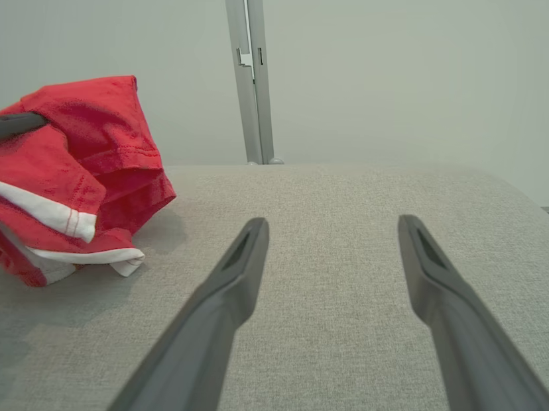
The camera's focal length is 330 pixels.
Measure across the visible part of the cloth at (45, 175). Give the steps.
True size ≈ 14.6 cm
Endpoints: (34, 92), (60, 278)
Apparent size = sqrt((60 - 34)^2 + (278 - 92)^2) = 188 px
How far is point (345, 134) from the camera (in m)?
0.781
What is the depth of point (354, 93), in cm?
73.3
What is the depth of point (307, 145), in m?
0.791
